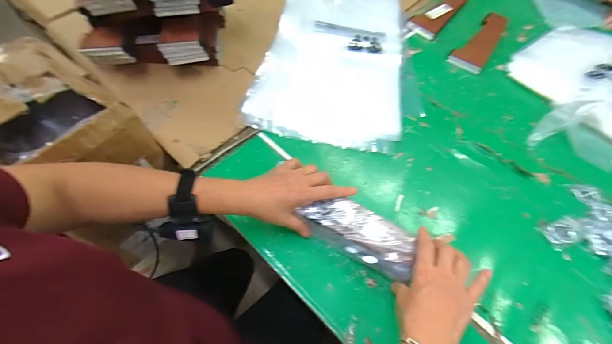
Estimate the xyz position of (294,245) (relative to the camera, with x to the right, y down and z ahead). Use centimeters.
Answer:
(-1.9, 11.7, 49.4)

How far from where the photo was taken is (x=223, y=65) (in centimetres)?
71.5

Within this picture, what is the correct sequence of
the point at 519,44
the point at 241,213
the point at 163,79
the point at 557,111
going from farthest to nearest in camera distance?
the point at 519,44, the point at 163,79, the point at 557,111, the point at 241,213

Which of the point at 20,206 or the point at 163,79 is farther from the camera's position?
the point at 163,79

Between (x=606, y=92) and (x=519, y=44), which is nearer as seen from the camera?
(x=606, y=92)

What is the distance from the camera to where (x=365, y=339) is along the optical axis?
0.42 meters

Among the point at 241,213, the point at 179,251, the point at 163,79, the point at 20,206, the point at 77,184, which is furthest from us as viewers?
the point at 179,251

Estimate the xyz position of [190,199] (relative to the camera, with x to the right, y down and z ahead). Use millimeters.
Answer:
(-149, 36, 404)

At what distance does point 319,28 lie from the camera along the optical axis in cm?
76.5

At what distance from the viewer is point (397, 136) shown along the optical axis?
604 millimetres

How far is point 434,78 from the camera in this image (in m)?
0.70

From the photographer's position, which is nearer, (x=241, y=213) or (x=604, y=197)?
(x=241, y=213)

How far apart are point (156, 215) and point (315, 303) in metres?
0.25

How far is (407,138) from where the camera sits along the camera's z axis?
23.92 inches

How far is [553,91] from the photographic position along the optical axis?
0.65m

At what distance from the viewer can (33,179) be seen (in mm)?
326

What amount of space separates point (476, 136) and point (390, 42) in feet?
1.03

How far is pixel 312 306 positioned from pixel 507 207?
37.0 cm

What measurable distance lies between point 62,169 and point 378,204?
0.44m

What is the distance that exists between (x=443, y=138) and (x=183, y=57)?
54.9 centimetres

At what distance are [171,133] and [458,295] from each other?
0.54 metres

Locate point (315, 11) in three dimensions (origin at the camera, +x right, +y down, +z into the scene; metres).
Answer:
(0.023, -0.403, 0.780)

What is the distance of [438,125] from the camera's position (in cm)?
62.5
